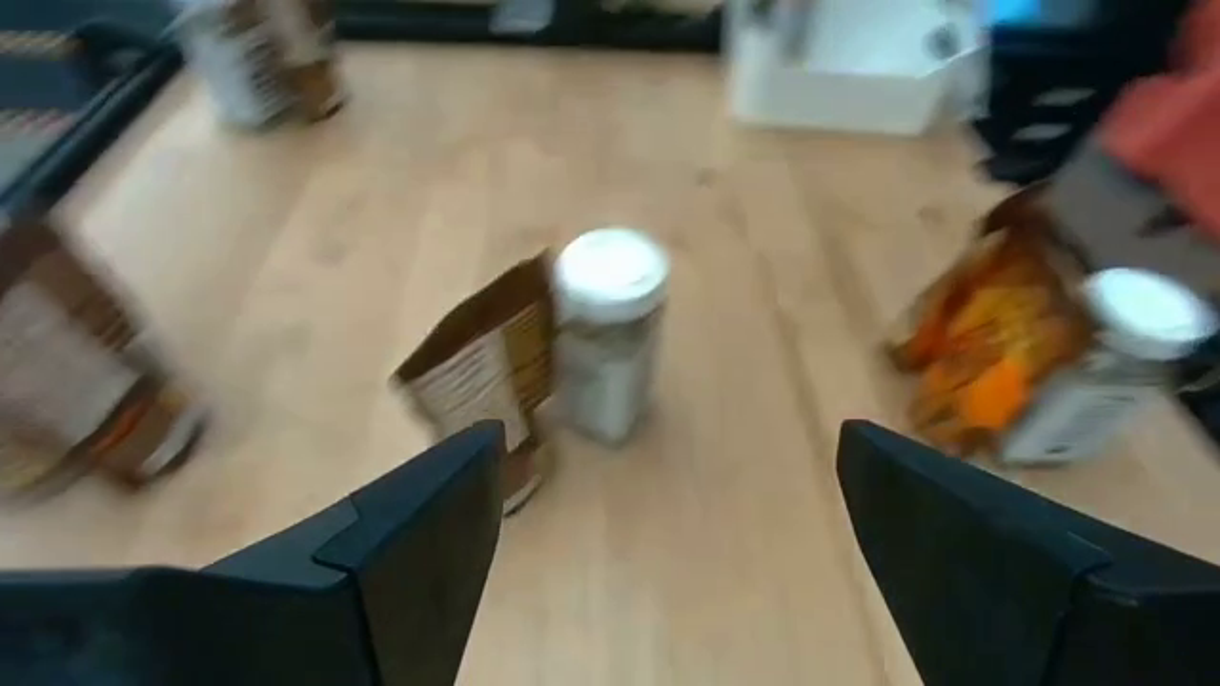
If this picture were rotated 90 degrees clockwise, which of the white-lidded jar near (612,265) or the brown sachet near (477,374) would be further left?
The brown sachet.
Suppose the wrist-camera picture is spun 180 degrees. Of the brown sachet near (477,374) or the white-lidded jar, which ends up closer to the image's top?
The brown sachet.
